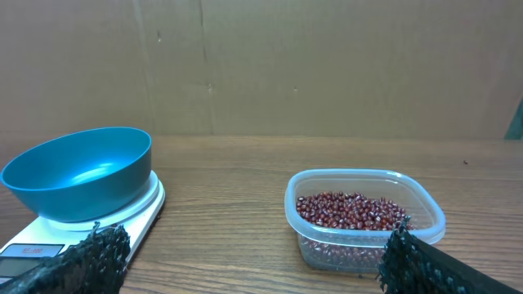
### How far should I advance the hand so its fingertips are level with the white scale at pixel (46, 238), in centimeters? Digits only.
16.9

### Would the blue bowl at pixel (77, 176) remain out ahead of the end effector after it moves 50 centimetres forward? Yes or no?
No

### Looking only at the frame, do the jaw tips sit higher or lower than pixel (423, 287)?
Higher

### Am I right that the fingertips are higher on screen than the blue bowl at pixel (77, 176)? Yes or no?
No

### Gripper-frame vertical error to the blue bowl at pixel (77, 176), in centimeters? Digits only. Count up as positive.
-13.6

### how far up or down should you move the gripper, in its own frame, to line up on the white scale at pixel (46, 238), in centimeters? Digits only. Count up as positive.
-16.2

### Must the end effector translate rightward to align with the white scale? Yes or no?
No

